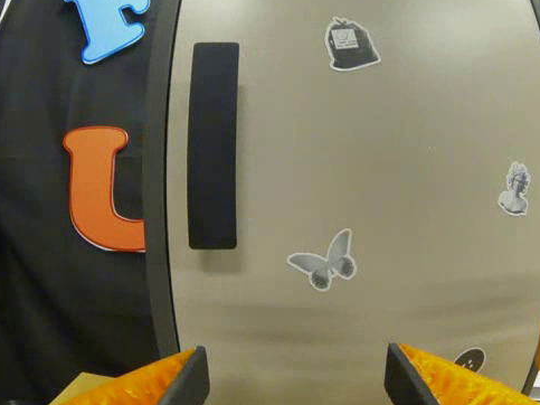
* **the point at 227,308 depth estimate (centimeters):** 24.1
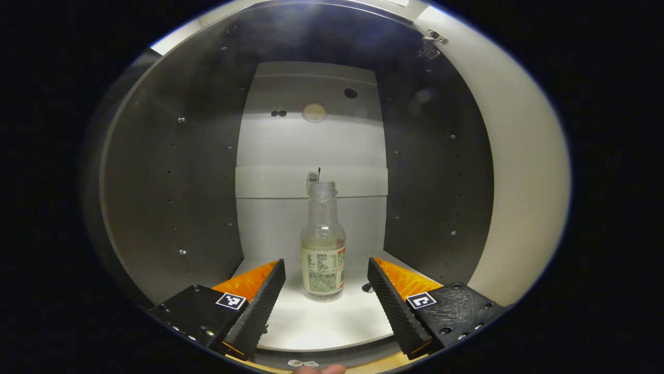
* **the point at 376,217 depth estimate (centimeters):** 38.7
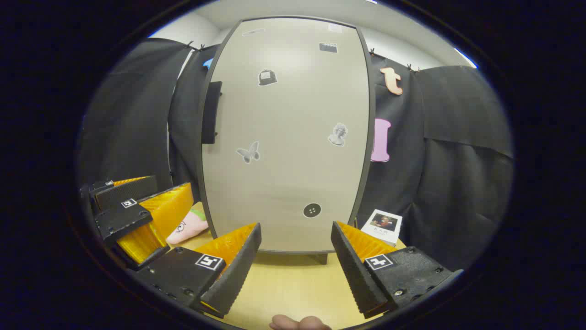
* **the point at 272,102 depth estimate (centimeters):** 25.7
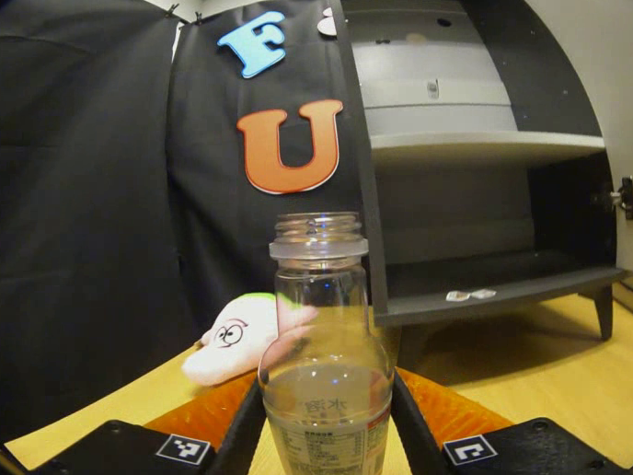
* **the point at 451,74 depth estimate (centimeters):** 23.6
